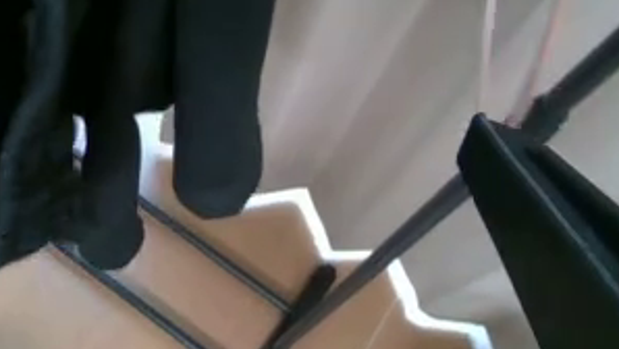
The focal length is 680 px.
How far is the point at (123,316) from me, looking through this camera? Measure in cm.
119.8cm
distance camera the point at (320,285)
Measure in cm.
131.1cm
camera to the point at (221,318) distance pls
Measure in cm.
124.9cm
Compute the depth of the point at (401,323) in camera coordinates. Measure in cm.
135.4cm
